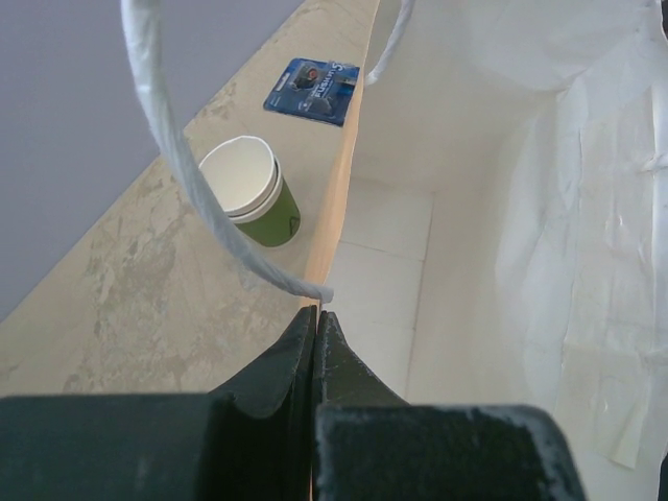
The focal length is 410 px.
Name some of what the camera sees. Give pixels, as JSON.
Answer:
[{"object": "cord handle", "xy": [177, 157]}]

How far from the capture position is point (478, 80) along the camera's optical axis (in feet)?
0.565

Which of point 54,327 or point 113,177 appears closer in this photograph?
point 54,327

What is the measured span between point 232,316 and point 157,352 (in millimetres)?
105

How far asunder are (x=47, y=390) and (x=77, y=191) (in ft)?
0.874

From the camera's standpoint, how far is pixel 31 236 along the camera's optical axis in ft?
1.795

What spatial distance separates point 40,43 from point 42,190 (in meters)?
0.180

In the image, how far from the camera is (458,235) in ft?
0.806

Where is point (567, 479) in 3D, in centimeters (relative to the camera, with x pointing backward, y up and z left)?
(-3.1, -1.7, -1.7)

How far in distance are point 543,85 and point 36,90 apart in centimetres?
54.7

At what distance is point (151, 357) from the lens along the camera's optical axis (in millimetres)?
491

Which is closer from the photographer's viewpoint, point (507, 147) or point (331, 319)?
point (331, 319)

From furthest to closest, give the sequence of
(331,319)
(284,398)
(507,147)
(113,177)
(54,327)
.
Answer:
(113,177) > (54,327) > (507,147) > (331,319) > (284,398)

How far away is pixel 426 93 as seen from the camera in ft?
0.616

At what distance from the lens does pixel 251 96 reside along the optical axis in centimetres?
62.6

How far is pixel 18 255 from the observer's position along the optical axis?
21.53 inches

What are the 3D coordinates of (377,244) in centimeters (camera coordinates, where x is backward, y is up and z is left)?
(-27.9, 0.6, -2.5)

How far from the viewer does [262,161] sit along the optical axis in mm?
404
